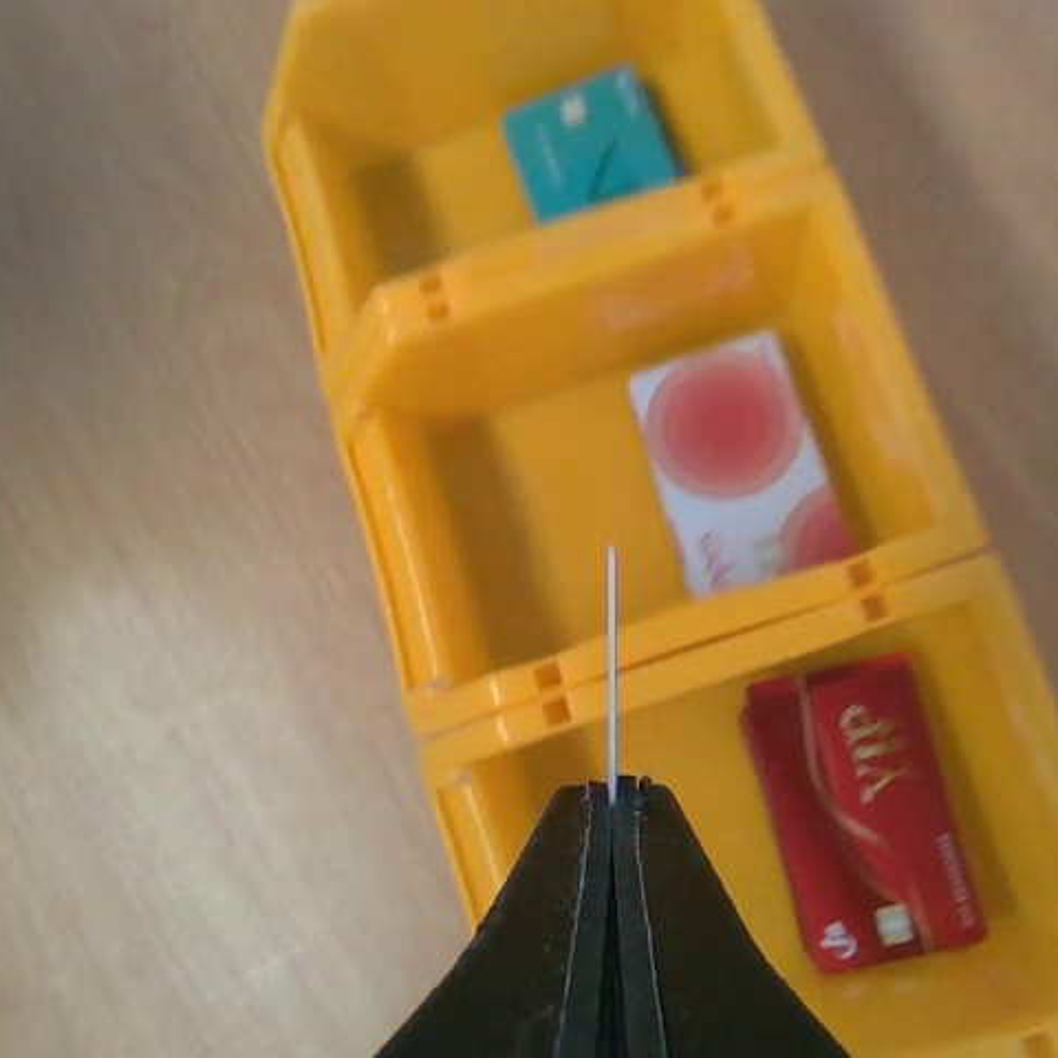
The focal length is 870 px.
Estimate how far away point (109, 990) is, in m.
0.308
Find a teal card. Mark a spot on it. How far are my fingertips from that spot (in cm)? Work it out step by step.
Where the fingertips would meet: pixel (612, 830), depth ≈ 9.5 cm
Teal card: pixel (591, 137), depth ≈ 33.1 cm
Ahead = object depth - fingertip depth = 33.1 - 9.5 = 23.6 cm
Right of the fingertips ≈ -0.6 cm
Down from the fingertips ≈ -18.1 cm
Total distance = √(ahead² + right² + down²) = √(23.6² + (-0.6)² + (-18.1)²) = 29.7 cm
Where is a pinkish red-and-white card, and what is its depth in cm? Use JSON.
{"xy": [741, 459], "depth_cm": 29.8}
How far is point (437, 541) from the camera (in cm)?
29.8
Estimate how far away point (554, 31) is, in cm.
31.9
